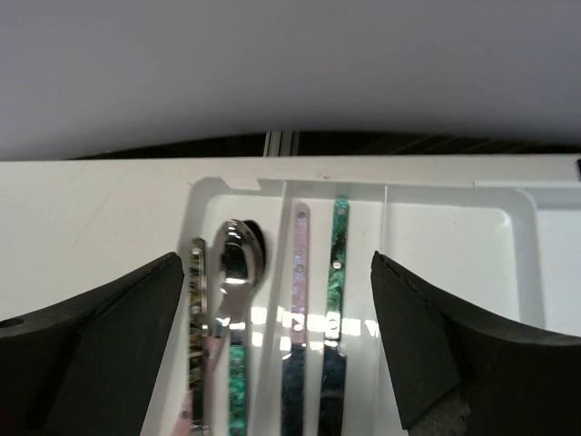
camera to pixel (249, 399) distance pls
(in m)

0.263 m

Give me the range from the camera to pixel (5, 330). (in m)

0.070 m

What depth would a depth sensor at the camera report for pixel (104, 197) (m)?

0.352 m

Kindly provide the distance between pixel (427, 383) and pixel (31, 321). (in m)

0.095 m

Let me know the depth of pixel (427, 383). (in m)

0.090 m

